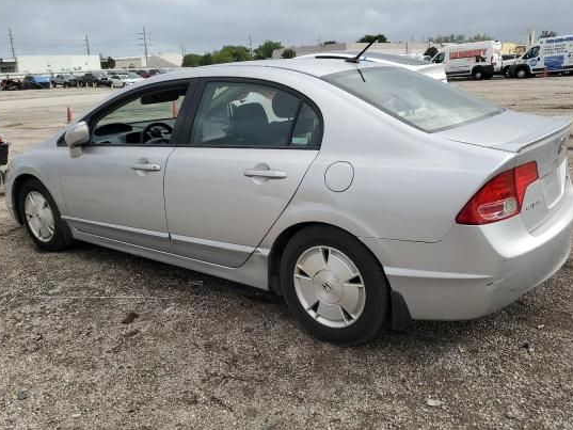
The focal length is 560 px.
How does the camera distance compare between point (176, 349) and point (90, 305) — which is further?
point (90, 305)

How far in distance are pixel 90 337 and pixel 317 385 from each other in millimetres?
1477

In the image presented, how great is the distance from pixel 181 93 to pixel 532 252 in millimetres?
2419

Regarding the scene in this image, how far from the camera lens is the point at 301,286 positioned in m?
3.15

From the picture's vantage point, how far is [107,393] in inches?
111

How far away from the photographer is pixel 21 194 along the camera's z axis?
505 cm

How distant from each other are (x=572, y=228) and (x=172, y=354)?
2343mm

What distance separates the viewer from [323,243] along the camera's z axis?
296 cm

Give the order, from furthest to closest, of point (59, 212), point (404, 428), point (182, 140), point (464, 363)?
1. point (59, 212)
2. point (182, 140)
3. point (464, 363)
4. point (404, 428)

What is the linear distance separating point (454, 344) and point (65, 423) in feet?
6.71

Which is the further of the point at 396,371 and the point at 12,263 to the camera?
the point at 12,263

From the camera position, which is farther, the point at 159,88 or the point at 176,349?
the point at 159,88

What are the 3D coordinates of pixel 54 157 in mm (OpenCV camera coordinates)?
(-1896, -472, 4551)

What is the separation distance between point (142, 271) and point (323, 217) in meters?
2.06

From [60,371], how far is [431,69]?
374 inches

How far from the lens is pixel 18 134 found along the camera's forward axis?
15.0 metres

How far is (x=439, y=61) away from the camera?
3873 centimetres

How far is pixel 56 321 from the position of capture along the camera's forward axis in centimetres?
362

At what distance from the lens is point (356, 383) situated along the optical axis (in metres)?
2.81

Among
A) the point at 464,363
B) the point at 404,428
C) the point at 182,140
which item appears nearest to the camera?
the point at 404,428

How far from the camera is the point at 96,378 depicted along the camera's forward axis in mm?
2962

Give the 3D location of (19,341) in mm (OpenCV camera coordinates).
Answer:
(-1618, 770, 3377)

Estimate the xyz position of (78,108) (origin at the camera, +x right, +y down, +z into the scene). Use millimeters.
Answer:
(-9405, -4823, 25109)
